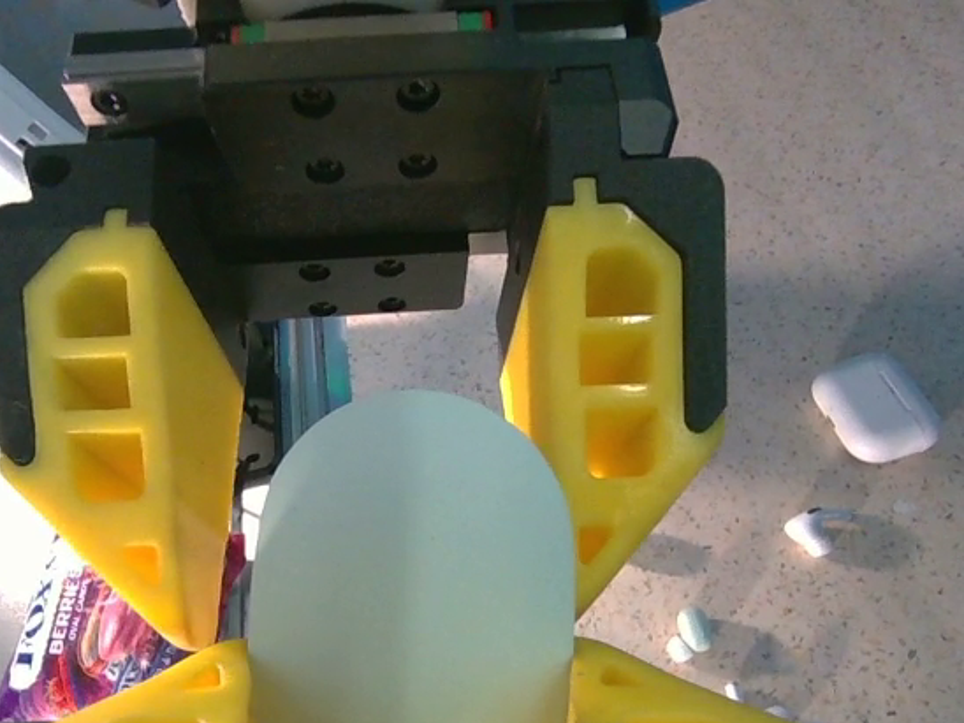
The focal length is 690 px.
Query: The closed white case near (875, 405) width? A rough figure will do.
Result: About 5 cm, judging by the image.
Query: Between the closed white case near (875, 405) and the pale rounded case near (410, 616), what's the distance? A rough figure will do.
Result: It comes to 36 cm.
